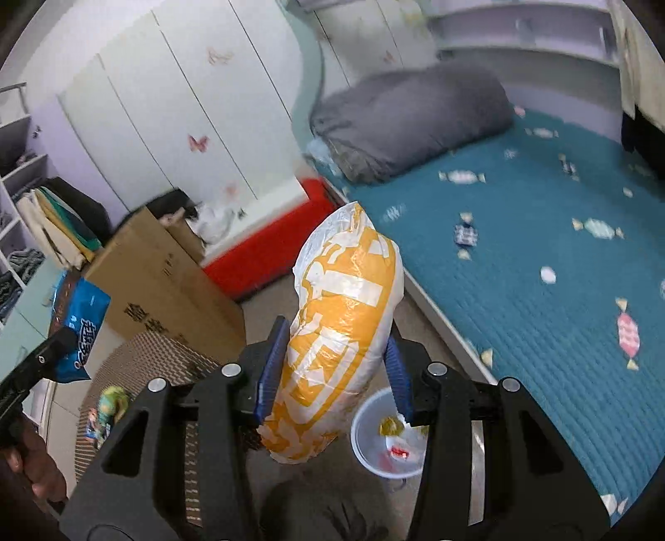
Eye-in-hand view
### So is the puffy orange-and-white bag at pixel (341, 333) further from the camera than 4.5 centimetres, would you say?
Yes.

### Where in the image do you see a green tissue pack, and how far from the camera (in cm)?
Not found.

